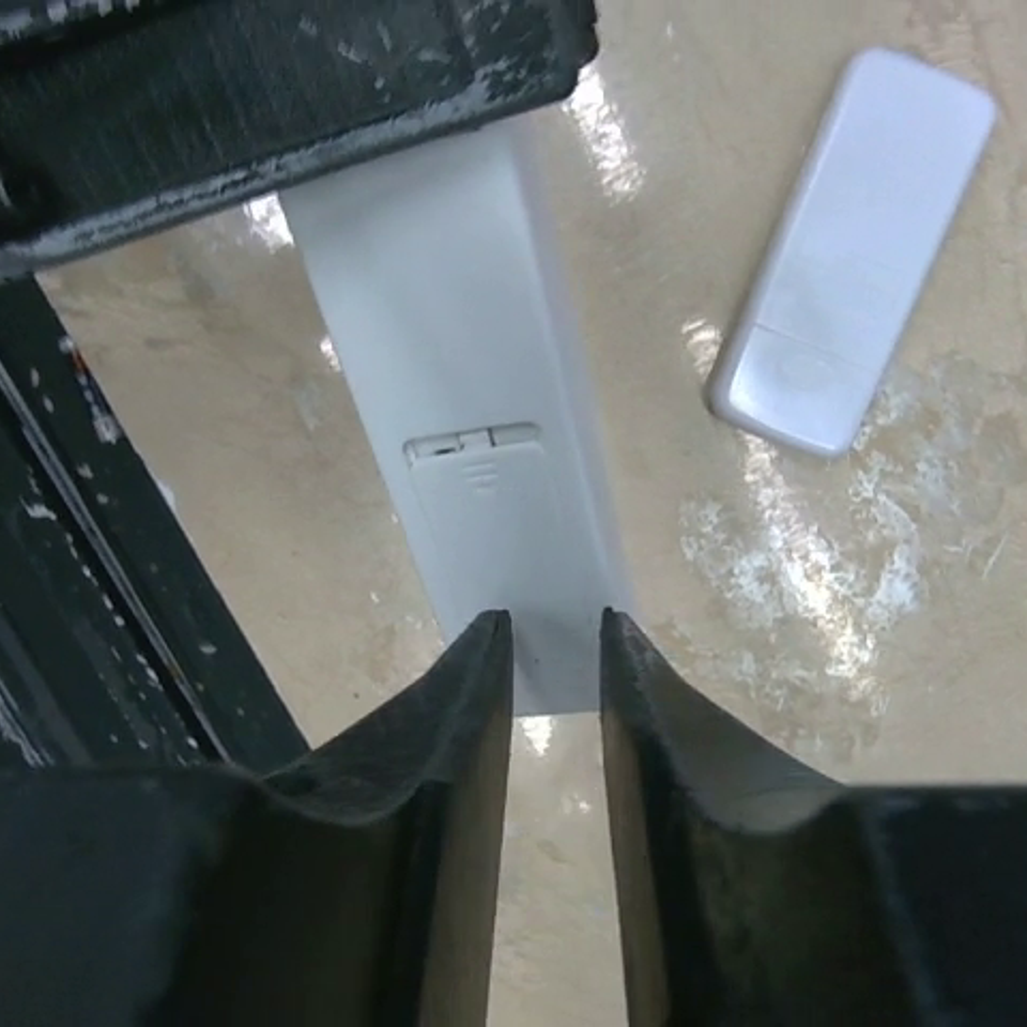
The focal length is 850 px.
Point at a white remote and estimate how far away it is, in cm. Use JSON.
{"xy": [908, 127], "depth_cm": 28.0}
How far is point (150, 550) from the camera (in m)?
0.340
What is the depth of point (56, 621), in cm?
33.7
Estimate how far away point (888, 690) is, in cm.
33.1
